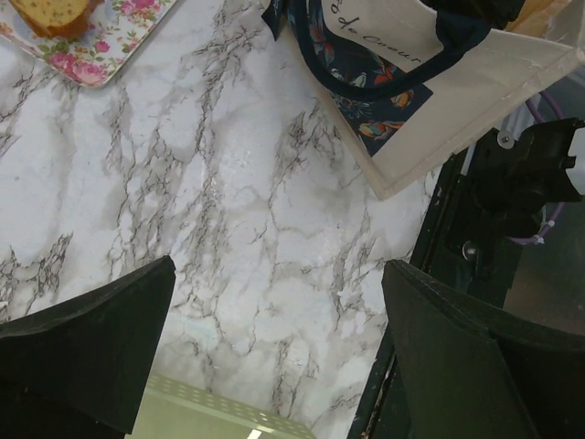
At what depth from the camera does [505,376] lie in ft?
0.210

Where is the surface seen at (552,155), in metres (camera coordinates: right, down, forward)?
(0.267, -0.070, 0.367)

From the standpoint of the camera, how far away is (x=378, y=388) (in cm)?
43.7

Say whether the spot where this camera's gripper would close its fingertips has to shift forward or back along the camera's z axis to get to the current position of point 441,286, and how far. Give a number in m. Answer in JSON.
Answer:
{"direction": "back", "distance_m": 0.040}

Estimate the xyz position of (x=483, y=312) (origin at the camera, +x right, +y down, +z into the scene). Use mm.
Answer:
(47, 22, 88)

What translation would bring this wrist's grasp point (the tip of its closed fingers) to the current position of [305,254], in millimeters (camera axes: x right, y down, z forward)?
(20, 19, 289)

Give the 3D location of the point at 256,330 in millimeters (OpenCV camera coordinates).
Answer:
(-44, 123, 411)

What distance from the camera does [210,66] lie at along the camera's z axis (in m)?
0.446

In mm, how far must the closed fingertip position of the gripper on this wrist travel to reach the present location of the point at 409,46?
210

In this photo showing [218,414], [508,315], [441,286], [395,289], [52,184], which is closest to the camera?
[508,315]

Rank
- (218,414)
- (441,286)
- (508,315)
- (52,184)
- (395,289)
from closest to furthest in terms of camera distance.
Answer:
1. (508,315)
2. (441,286)
3. (395,289)
4. (218,414)
5. (52,184)

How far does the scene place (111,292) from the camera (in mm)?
104

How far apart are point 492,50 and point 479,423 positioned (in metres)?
0.258

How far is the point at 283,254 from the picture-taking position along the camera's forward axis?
17.00 inches

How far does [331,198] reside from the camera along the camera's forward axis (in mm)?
457

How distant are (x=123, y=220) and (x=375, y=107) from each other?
0.986 ft

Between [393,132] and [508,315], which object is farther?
[393,132]

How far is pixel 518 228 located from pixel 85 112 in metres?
0.580

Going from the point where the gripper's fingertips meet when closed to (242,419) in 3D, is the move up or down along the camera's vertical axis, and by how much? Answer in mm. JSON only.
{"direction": "down", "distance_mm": 160}

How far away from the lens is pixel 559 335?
0.072 metres

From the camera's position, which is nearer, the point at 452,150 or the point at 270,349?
the point at 452,150

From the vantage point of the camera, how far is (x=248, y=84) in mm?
454

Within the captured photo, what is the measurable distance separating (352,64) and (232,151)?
0.574 ft

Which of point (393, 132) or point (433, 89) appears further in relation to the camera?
point (393, 132)

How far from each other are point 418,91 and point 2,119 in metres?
0.435

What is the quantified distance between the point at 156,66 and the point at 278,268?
0.936ft

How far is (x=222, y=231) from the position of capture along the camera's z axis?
41.9 centimetres
